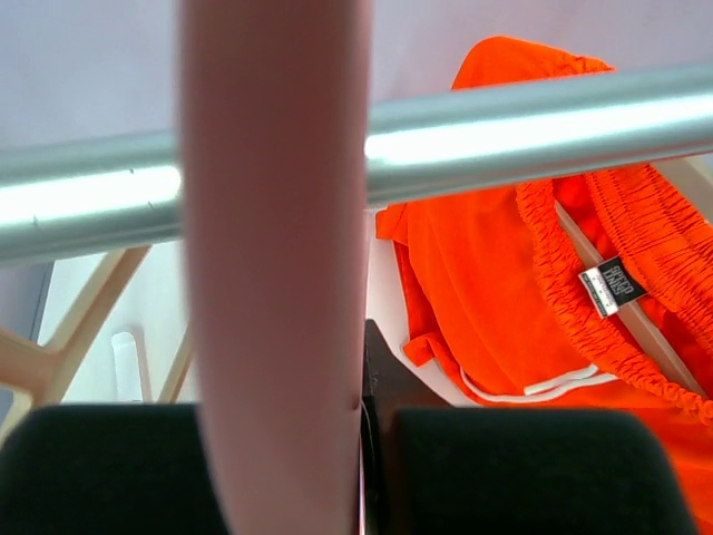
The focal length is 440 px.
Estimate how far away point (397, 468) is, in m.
0.04
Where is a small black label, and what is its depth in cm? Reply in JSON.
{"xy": [611, 283], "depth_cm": 27.5}
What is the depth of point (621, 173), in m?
0.27
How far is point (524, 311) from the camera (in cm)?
38.1
